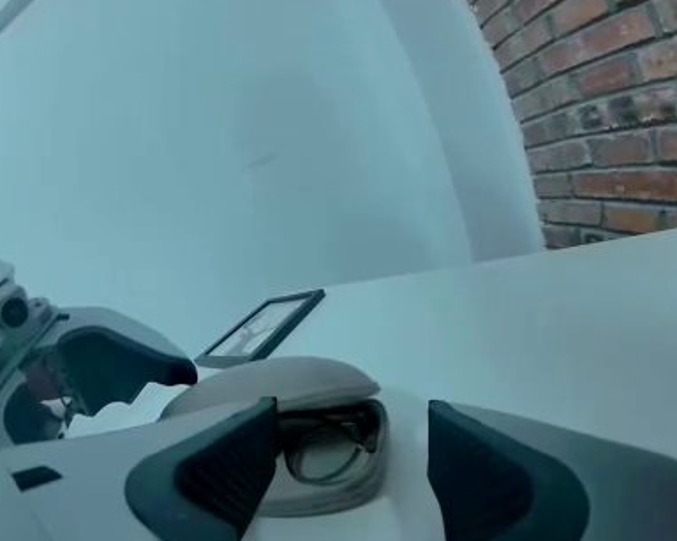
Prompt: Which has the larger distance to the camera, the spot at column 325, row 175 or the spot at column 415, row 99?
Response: The spot at column 325, row 175.

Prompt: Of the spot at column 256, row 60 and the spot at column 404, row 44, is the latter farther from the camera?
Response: No.

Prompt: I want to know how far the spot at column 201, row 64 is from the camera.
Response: 52.9 centimetres.

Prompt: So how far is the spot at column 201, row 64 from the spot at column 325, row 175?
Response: 43.7 centimetres.

